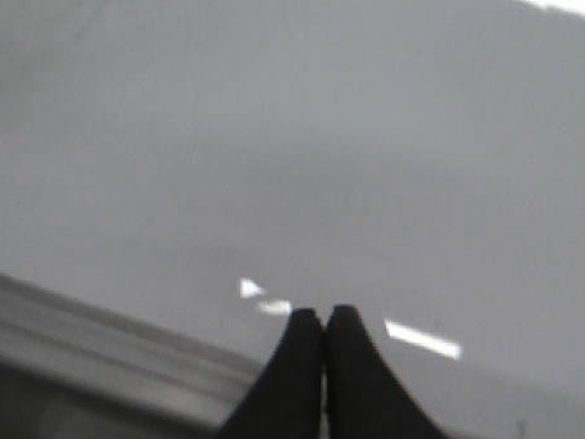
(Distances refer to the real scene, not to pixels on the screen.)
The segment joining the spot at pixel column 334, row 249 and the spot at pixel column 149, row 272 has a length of 5 centimeters.
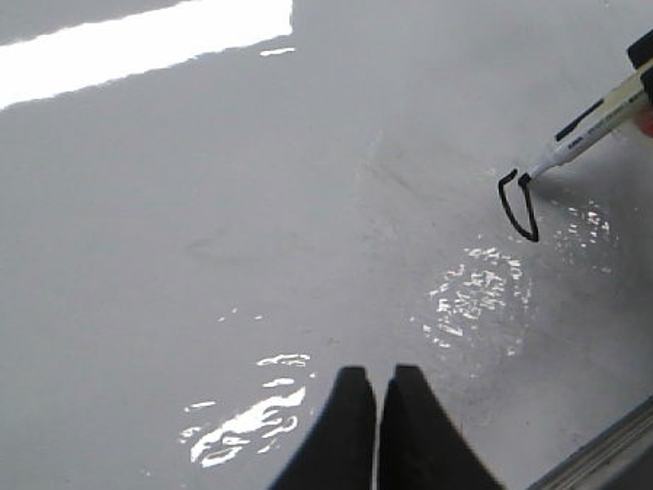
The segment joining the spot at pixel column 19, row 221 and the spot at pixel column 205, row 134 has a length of 8 centimeters.
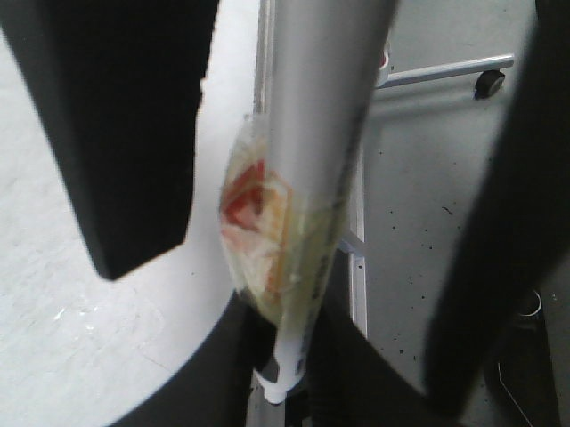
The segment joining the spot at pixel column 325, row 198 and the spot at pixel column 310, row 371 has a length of 4 centimeters.
